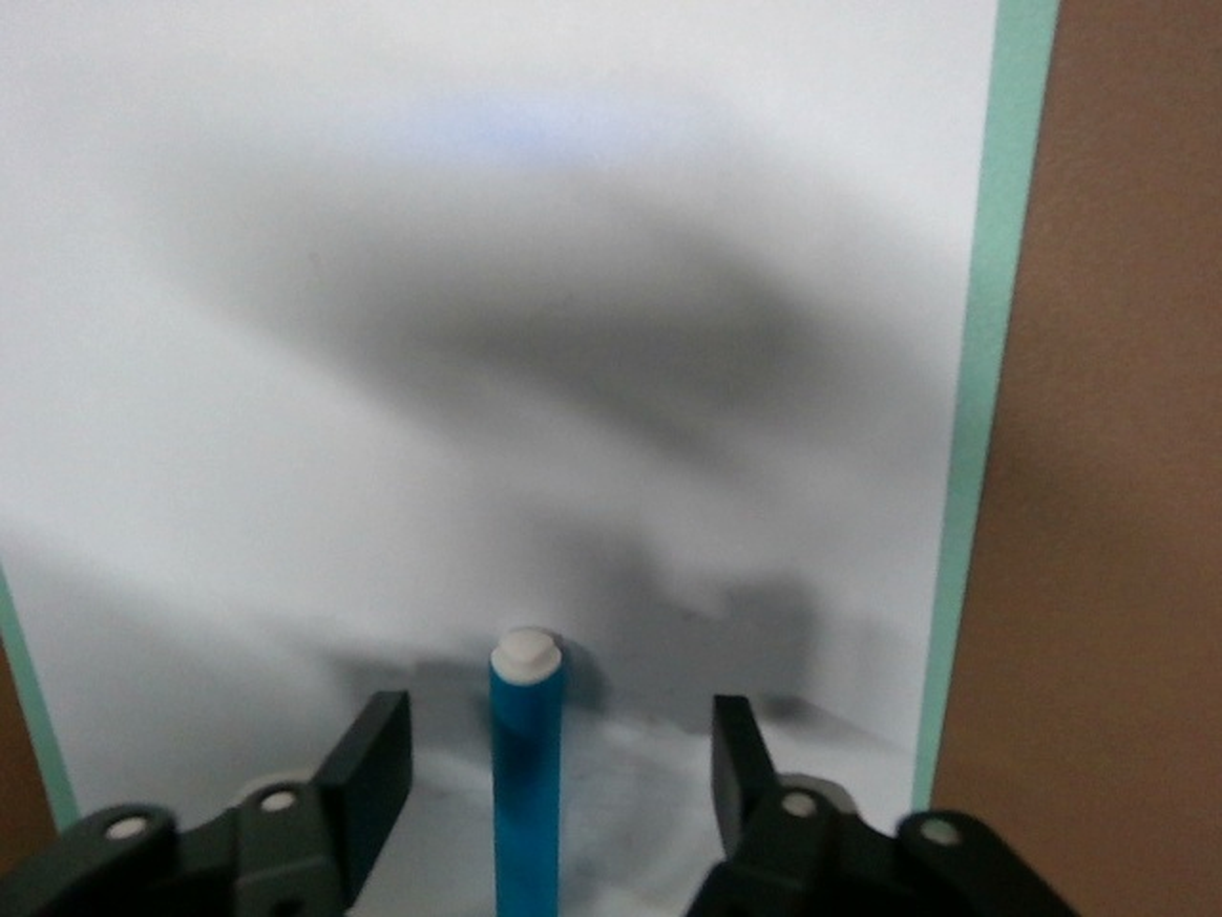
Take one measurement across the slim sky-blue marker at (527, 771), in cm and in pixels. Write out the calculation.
Actual size: about 1.5 cm
Edge pixels: (493, 771), (560, 771)
Size in the image = 560 - 493 = 67 px
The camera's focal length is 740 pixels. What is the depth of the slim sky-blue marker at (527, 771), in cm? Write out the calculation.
Distance = focal length * actual size / size in the image = 740 * 1.5 / 67 = 16.6 cm
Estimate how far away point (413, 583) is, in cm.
16.4
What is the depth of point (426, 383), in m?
0.150
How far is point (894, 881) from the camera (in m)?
0.102
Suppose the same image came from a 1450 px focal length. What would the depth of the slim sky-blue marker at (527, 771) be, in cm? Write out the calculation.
Distance = focal length * actual size / size in the image = 1450 * 1.5 / 67 = 32.5 cm
